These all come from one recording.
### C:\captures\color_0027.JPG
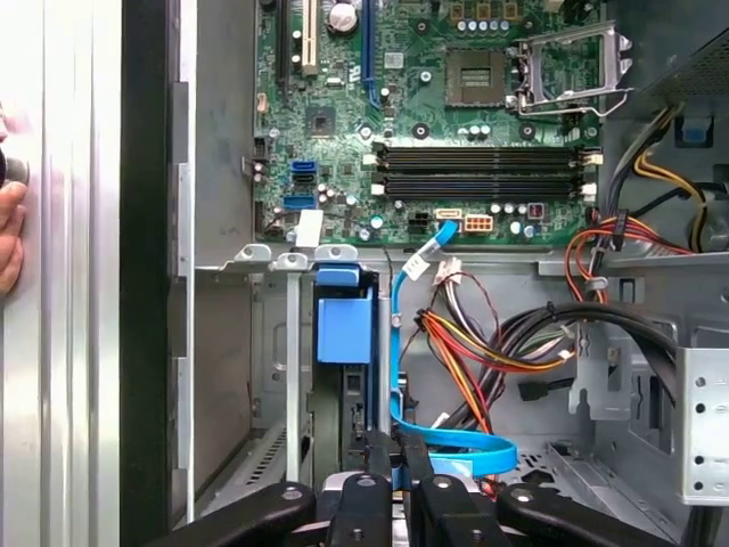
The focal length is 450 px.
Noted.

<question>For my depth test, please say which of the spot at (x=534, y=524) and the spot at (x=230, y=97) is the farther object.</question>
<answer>For the spot at (x=534, y=524) versus the spot at (x=230, y=97), the deeper object is the spot at (x=230, y=97).</answer>
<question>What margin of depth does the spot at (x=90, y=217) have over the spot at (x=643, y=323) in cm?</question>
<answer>The depth of the spot at (x=90, y=217) exceeds that of the spot at (x=643, y=323) by 11.6 cm.</answer>
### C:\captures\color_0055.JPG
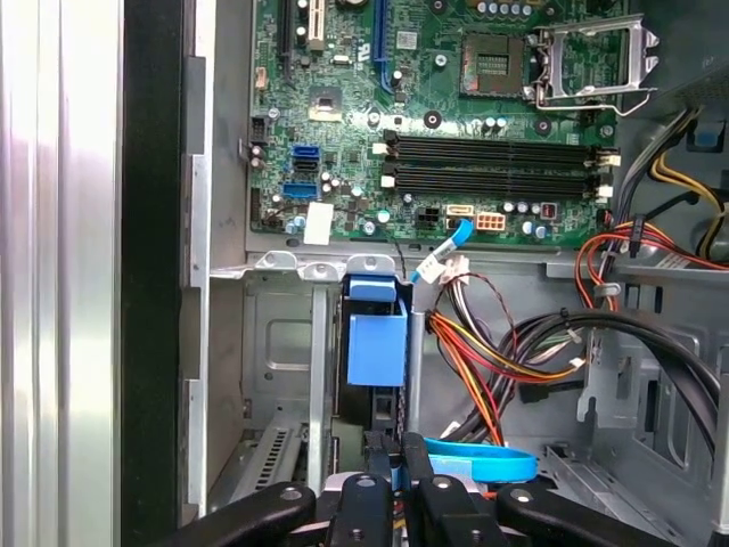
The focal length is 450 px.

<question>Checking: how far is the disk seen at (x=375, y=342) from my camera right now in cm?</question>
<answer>The distance between the lens and the disk seen at (x=375, y=342) is 16.6 cm.</answer>
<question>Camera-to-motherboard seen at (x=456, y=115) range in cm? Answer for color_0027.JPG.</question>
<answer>Along the camera's viewing axis, the motherboard seen at (x=456, y=115) is 32.1 cm out.</answer>
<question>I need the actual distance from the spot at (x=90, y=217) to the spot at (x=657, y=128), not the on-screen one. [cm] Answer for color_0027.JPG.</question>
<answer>The Euclidean distance from the spot at (x=90, y=217) to the spot at (x=657, y=128) measures 41.9 cm.</answer>
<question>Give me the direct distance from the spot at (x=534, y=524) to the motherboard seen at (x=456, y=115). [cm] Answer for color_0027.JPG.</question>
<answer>Between the spot at (x=534, y=524) and the motherboard seen at (x=456, y=115), the distance is 28.1 cm.</answer>
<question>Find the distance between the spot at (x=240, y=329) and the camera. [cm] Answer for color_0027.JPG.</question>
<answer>The estimated depth of the spot at (x=240, y=329) from the camera is 31.6 cm.</answer>
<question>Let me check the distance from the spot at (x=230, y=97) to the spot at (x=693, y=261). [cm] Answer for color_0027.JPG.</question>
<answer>A straight line from the spot at (x=230, y=97) to the spot at (x=693, y=261) would be 27.4 cm long.</answer>
